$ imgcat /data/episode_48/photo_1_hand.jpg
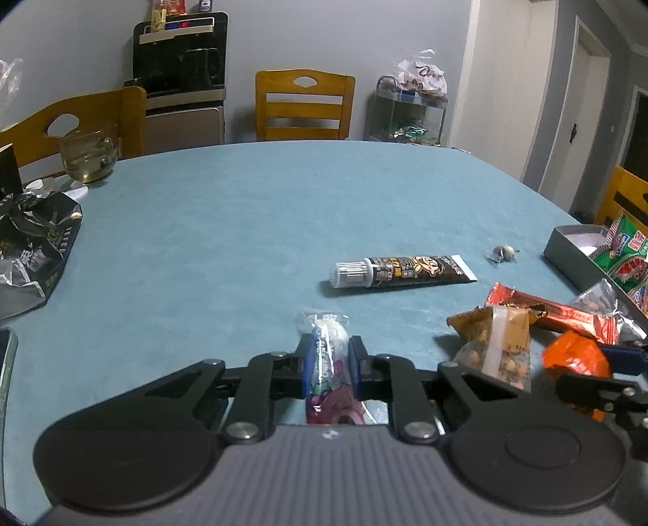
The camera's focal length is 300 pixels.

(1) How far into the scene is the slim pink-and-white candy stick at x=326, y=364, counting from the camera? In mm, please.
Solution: Roughly 131 mm.
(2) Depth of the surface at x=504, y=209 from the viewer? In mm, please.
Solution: Roughly 399 mm.
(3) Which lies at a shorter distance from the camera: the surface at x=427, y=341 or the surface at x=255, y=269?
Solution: The surface at x=427, y=341.
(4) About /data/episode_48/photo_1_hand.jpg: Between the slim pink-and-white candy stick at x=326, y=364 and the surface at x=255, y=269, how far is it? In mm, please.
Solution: Roughly 123 mm.
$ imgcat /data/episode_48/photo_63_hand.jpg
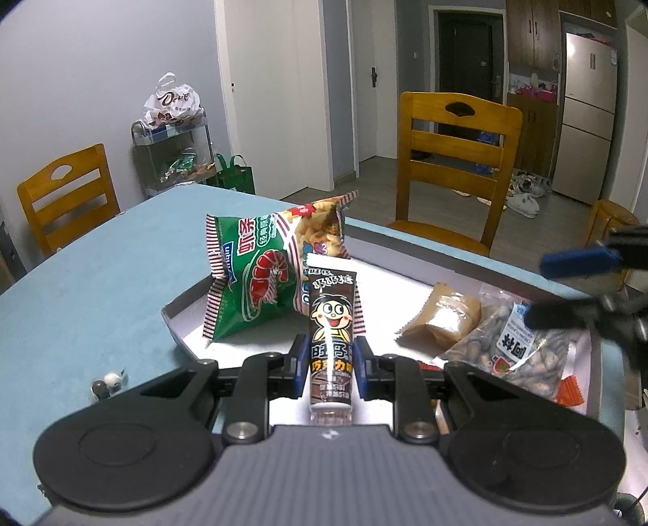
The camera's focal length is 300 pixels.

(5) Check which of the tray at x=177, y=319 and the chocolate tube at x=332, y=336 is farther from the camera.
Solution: The tray.
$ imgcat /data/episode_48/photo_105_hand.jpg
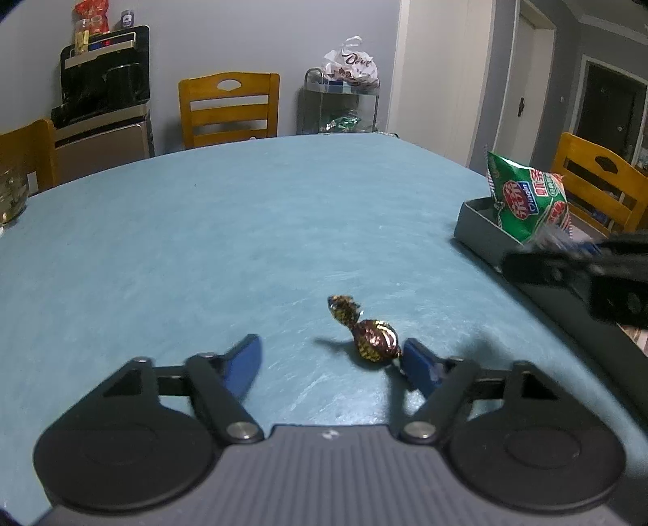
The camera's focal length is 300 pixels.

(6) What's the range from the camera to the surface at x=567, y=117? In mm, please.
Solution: Roughly 2534 mm.
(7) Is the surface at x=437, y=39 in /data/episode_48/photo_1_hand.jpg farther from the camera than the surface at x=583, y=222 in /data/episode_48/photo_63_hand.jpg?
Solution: No.
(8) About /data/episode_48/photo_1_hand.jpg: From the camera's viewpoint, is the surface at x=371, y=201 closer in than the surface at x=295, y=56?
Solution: Yes.
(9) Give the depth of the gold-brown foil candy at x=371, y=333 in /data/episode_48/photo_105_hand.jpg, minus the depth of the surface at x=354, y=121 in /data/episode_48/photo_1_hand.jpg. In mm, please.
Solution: -1248 mm.
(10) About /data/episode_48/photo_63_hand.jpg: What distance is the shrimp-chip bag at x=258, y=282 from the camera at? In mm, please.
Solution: Roughly 206 mm.
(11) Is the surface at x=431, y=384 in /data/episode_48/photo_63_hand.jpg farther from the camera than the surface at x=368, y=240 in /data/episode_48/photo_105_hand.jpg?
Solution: No.
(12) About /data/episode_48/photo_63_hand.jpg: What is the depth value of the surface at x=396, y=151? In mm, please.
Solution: Roughly 3194 mm.
